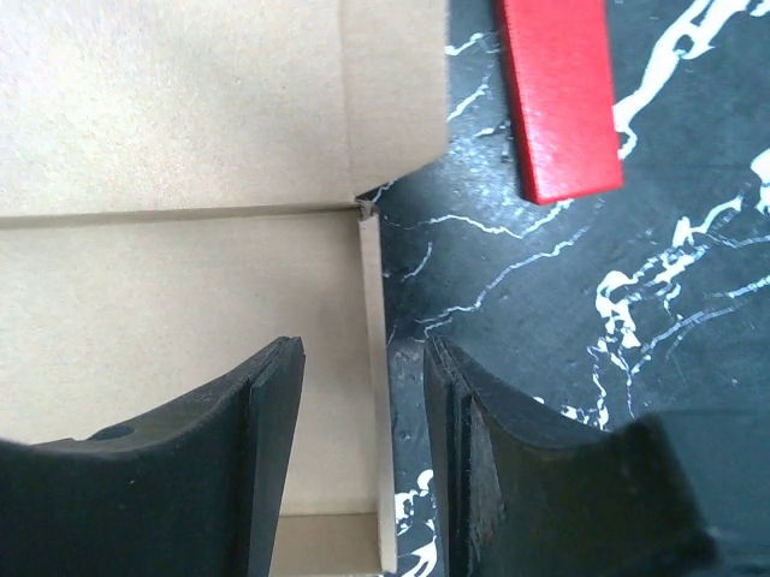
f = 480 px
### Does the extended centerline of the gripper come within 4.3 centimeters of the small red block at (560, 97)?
No

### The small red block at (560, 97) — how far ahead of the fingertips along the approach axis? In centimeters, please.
Roughly 5.3 centimeters

